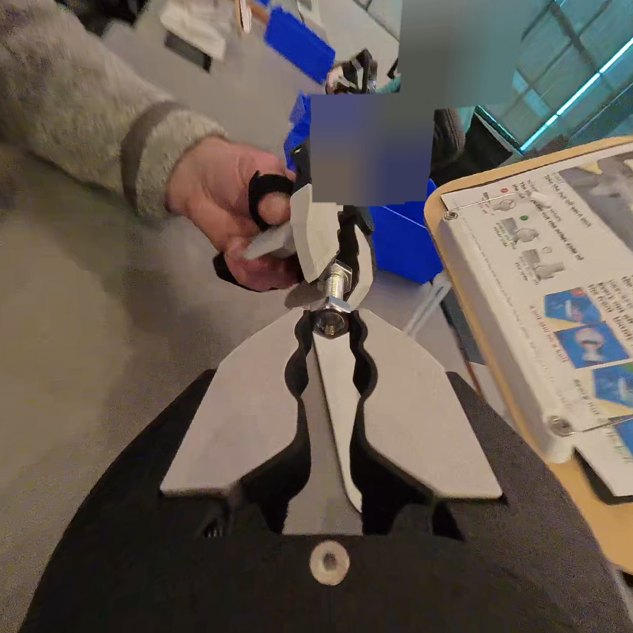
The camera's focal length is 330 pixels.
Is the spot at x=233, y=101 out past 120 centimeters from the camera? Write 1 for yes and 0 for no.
0
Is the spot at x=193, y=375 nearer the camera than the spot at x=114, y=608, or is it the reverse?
the spot at x=114, y=608
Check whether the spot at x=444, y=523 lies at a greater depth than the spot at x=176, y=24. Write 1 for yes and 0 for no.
0
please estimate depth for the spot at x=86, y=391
22.4 centimeters
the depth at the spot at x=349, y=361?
37.3 centimeters
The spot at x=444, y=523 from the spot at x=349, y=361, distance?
31.4 centimeters
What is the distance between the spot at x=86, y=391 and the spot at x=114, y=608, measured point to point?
22.0 centimeters
